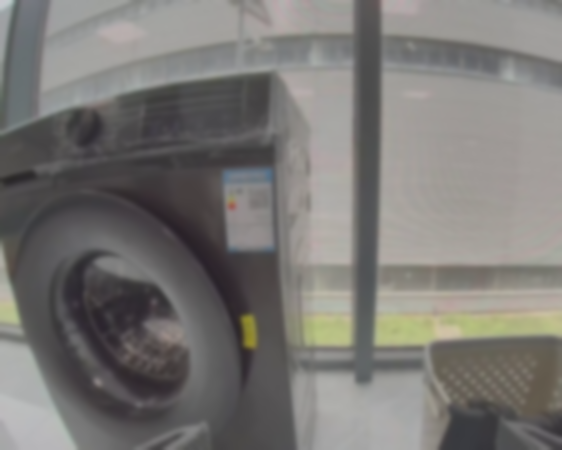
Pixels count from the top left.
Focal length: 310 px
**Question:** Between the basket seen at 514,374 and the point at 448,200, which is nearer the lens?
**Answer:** the basket seen at 514,374

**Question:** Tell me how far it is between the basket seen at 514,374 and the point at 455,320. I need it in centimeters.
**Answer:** ~49.3 cm

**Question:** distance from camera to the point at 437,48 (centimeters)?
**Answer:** ~89.0 cm

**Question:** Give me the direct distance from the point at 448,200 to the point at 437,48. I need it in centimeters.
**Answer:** ~53.4 cm

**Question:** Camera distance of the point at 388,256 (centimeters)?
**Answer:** ~103.2 cm

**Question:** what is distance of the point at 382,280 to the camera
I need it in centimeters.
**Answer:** ~105.2 cm

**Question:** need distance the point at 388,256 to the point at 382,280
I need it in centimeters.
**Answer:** ~9.7 cm

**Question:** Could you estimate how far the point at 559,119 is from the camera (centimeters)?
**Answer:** ~82.5 cm

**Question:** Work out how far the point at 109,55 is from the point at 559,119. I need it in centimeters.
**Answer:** ~173.9 cm

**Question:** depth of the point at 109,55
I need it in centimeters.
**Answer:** ~113.0 cm

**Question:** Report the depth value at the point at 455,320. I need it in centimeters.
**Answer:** ~101.4 cm

